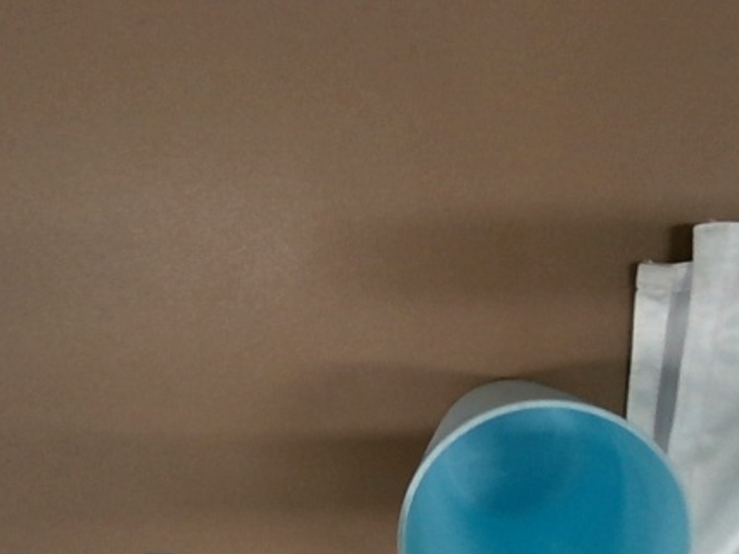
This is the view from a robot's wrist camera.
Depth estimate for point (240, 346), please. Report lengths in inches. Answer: 10.1 in.
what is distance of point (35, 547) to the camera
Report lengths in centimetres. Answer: 26.5 cm.
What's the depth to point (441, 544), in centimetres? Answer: 21.1 cm.
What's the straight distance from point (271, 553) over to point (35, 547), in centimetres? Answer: 9.4 cm.
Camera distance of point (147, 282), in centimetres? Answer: 25.9 cm.
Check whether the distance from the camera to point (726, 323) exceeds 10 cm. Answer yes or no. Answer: Yes.
